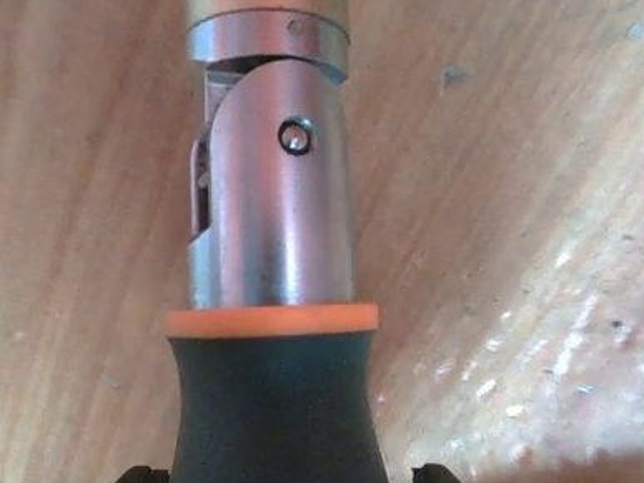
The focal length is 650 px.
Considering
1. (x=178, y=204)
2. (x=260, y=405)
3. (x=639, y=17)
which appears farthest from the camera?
(x=178, y=204)

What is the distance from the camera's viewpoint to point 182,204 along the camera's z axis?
12.1cm

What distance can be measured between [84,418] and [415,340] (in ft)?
0.239

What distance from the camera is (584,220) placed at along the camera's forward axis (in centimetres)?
10.6

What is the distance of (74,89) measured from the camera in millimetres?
121

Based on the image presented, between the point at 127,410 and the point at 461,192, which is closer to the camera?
the point at 461,192

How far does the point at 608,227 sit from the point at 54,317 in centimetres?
10.6

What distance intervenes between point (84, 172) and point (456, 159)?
7.0cm

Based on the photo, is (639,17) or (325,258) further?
(639,17)

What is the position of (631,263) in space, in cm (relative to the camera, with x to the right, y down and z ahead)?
(4.9, 0.4, 10.5)

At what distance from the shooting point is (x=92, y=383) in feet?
0.432

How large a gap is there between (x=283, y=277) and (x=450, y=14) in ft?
0.182

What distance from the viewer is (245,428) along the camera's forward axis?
72 mm

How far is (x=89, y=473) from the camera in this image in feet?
0.446

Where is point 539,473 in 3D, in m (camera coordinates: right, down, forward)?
(0.039, 0.041, 0.114)

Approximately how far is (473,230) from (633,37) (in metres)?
0.037

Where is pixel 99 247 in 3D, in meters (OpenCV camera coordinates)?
(-0.044, 0.001, 0.126)

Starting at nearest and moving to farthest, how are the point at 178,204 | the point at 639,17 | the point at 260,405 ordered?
the point at 260,405
the point at 639,17
the point at 178,204

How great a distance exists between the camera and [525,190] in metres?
0.107

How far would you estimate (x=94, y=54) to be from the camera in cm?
11.9

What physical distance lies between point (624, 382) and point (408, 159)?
0.052m

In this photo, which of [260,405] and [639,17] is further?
[639,17]

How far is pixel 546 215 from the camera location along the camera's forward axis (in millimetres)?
107
